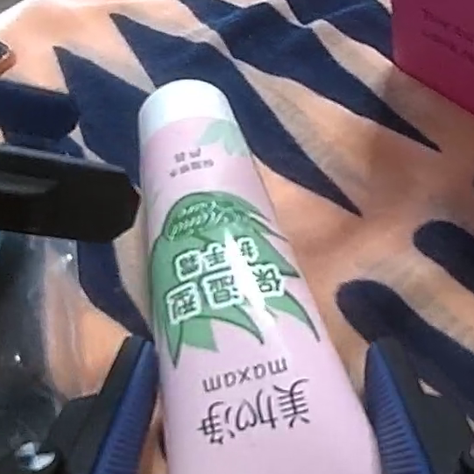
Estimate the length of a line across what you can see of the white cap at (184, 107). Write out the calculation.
Real size: about 2.8 cm
Opposite edges: (140, 117), (225, 98)
Size in the image = sqrt((225 - 140)^2 + (117 - 98)^2) = 87 px
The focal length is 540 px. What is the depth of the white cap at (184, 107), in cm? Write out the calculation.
Depth = focal length * real size / size in the image = 540 * 2.8 / 87 = 17.4 cm
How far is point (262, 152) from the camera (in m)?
0.186
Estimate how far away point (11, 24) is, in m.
0.316
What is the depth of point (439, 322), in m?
0.132
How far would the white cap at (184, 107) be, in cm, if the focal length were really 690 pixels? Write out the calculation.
Depth = focal length * real size / size in the image = 690 * 2.8 / 87 = 22.2 cm
